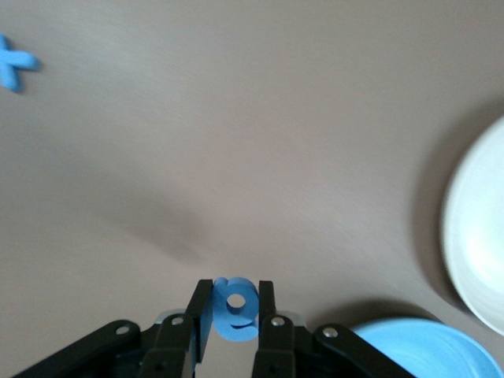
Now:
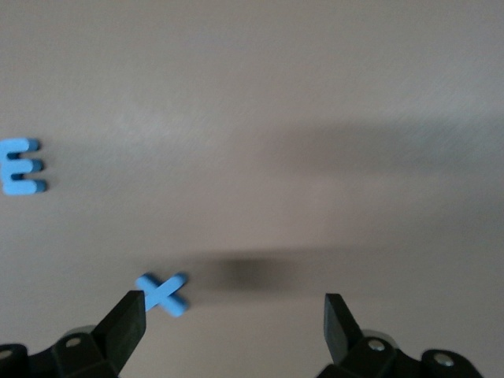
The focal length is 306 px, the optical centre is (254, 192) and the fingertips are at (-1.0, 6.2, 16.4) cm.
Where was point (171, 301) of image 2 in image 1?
[8, 70]
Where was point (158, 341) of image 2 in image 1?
out of view
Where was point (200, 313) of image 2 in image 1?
[29, 104]
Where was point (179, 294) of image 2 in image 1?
[21, 73]
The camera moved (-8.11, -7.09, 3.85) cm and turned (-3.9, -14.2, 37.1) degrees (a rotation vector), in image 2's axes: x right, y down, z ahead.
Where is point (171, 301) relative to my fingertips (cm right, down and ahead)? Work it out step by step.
Match in image 1: (8, 70)
Lens distortion: small
Without the rotation = (8, 70) rotated by (3.9, 14.2, -37.1) degrees = (84, 196)
Disparity in y = 196 − 301 = -105 px
Pixels from centre = 196 − 192 = 4 px
Depth = (focal length × move down − pixels from centre × move ahead) / disparity = (306 × (-7.09) − 4 × 3.85) / (-105) = (-2169.54 − 15.4) / (-105) = -2184.94 / (-105) = 20.8 cm
Right of the camera = (x − centre x) × depth / focal length = (171 − 254) × 20.8 / 306 = -5.6 cm
Down from the camera = (y − centre y) × depth / focal length = (301 − 192) × 20.8 / 306 = 7.4 cm
From the fingertips = (right, down, depth) − fingertips = (-5.6, 7.4, 20.8) − (-1.0, 6.2, 16.4) = (-4.6, 1.2, 4.4) cm
Between the fingers? no
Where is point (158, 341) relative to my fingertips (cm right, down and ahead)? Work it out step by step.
Match in image 1: out of view, so can't triangulate
Estimated depth ≈ 22.1 cm
Right of the camera ≈ -7.0 cm
Down from the camera ≈ 10.9 cm
From the fingertips = (right, down, depth) − fingertips = (-7.0, 10.9, 22.1) − (-1.0, 6.2, 16.4) = (-6.0, 4.7, 5.7) cm
Between the fingers? no
